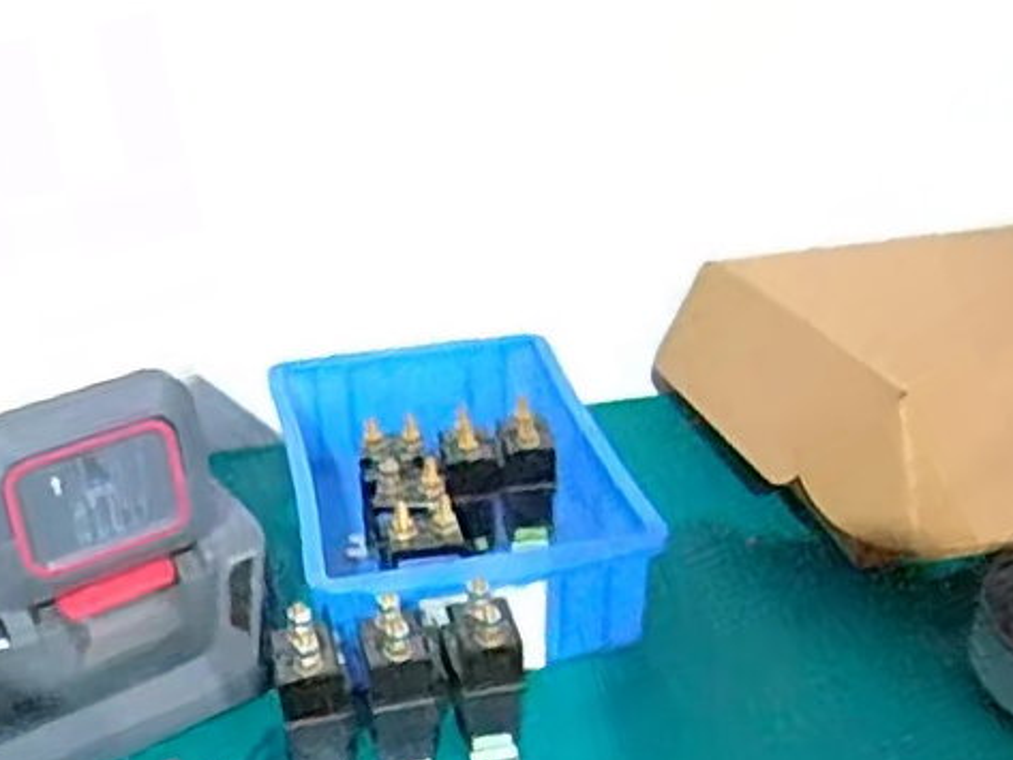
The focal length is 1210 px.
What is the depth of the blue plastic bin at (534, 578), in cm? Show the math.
Opposite edges: (296, 514), (661, 517)
Physical size: about 20.7 cm
Size in the image = sqrt((661 - 296)^2 + (517 - 514)^2) = 365 px
Distance from the camera = focal length * physical size / size in the image = 1210 * 20.7 / 365 = 68.6 cm
